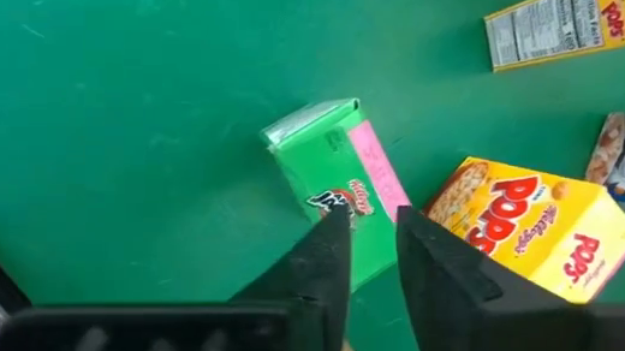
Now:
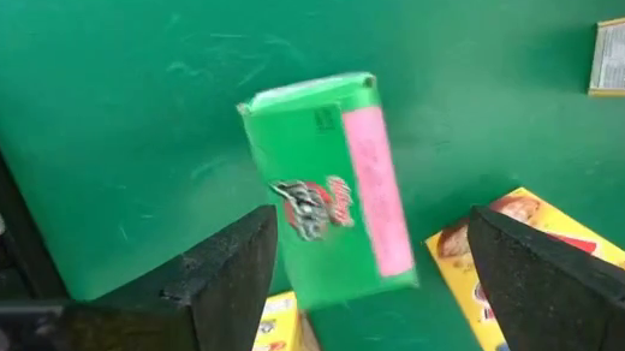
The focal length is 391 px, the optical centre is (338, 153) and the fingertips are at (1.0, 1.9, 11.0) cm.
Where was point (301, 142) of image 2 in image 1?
[322, 161]
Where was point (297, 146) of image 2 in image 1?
[320, 165]
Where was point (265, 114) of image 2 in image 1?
[289, 148]
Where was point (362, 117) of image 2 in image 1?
[360, 130]
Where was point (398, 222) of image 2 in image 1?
[404, 199]
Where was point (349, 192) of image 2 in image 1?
[364, 188]
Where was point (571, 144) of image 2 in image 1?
[494, 112]
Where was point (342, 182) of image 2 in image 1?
[358, 182]
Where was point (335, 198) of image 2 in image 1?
[356, 195]
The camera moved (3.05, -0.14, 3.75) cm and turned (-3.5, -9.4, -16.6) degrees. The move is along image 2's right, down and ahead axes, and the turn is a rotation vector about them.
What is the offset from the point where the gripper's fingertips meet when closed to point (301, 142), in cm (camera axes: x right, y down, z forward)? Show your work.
In image 1: (322, 161)
Lens distortion: small
Without the rotation = (322, 161) rotated by (3.5, 9.4, 16.6) degrees = (387, 142)
Parallax in x = 387 - 301 = 86 px
Pixels from centre = 387 - 338 = 49 px
Depth = (focal length · move right - pixels from centre · move ahead) / parallax = (391 · 3.05 - 49 · 3.75) / 86 = (1192.55 - 183.75) / 86 = 1008.8 / 86 = 11.7 cm
Right of the camera = (x - centre x) · depth / focal length = (301 - 338) · 11.7 / 391 = -1.1 cm
Down from the camera = (y - centre y) · depth / focal length = (142 - 153) · 11.7 / 391 = -0.3 cm
Offset = (right, down, depth) - fingertips = (-1.1, -0.3, 11.7) - (1.0, 1.9, 11.0) = (-2.1, -2.2, 0.7) cm
If I closed now, would that point be between the fingertips? no
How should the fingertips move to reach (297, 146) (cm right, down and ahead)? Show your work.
In image 1: (320, 165)
Lens distortion: small
Without the rotation = (320, 165) rotated by (3.5, 9.4, 16.6) degrees = (384, 145)
Parallax in x = 384 - 297 = 87 px
Pixels from centre = 384 - 338 = 46 px
Depth = (focal length · move right - pixels from centre · move ahead) / parallax = (391 · 3.05 - 46 · 3.75) / 87 = (1192.55 - 172.5) / 87 = 1020.05 / 87 = 11.7 cm
Right of the camera = (x - centre x) · depth / focal length = (297 - 338) · 11.7 / 391 = -1.2 cm
Down from the camera = (y - centre y) · depth / focal length = (146 - 153) · 11.7 / 391 = -0.2 cm
Offset = (right, down, depth) - fingertips = (-1.2, -0.2, 11.7) - (1.0, 1.9, 11.0) = (-2.2, -2.1, 0.7) cm
If I closed now, would that point be between the fingertips? maybe
